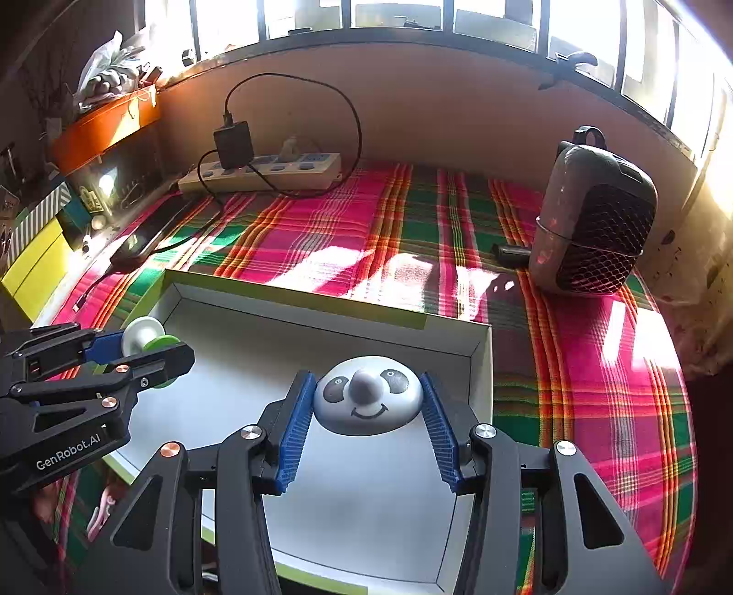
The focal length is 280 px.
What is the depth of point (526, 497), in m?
0.112
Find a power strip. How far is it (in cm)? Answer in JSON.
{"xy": [314, 170], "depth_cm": 31.3}
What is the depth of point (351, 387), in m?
0.102
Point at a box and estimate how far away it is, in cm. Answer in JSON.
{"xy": [367, 515], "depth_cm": 11.5}
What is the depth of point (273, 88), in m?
0.326
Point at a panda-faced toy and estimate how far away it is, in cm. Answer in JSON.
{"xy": [370, 395], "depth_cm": 9.9}
